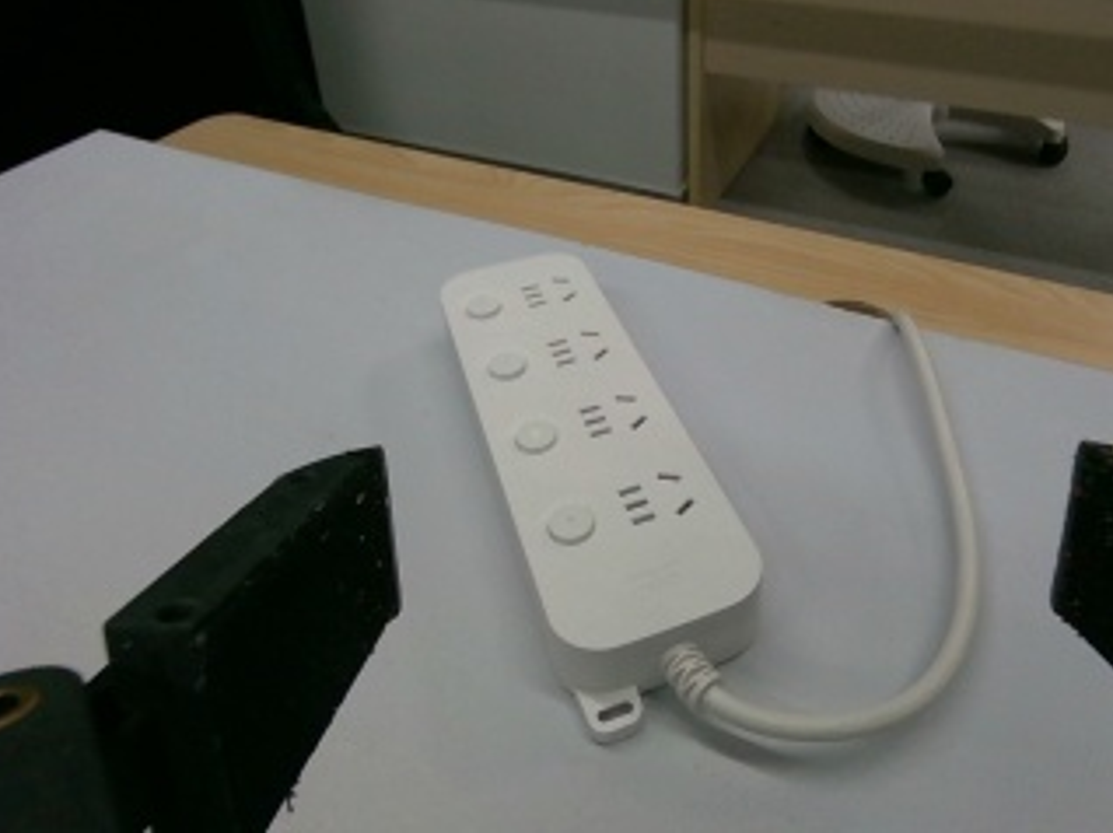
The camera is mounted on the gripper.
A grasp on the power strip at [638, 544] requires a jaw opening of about 6.4cm.
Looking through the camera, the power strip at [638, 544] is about 23.3cm away.
